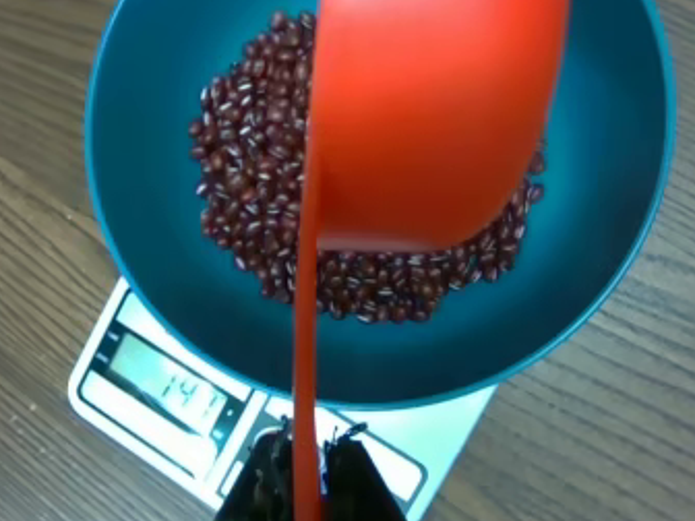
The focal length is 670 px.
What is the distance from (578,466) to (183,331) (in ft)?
0.557

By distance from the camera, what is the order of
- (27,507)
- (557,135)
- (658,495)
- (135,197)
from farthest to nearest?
(27,507), (658,495), (557,135), (135,197)

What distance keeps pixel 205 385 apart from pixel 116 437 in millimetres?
45

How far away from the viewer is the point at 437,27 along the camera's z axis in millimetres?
87

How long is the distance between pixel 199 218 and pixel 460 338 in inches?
3.90

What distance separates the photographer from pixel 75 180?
30.9 centimetres

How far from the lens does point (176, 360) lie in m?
0.275

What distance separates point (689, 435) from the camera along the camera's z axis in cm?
26.5

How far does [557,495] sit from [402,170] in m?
0.218

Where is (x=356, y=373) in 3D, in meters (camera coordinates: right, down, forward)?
(0.003, 0.034, 0.206)

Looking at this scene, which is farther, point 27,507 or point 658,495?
point 27,507

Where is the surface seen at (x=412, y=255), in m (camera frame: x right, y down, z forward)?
(0.022, -0.002, 0.234)

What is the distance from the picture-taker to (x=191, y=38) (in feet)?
0.755

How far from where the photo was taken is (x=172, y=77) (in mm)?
229

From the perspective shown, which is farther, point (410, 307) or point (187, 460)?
point (187, 460)

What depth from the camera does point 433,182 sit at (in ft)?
0.317

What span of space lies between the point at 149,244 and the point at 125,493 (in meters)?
0.139

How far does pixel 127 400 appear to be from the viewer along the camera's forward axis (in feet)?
0.917

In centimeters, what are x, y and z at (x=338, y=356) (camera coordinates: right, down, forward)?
(-0.3, 3.1, 22.1)

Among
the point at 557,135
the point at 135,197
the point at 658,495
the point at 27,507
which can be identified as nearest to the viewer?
the point at 135,197

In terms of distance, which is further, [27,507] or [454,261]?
[27,507]

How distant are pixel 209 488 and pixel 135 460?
0.043 metres

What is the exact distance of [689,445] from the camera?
0.870 ft
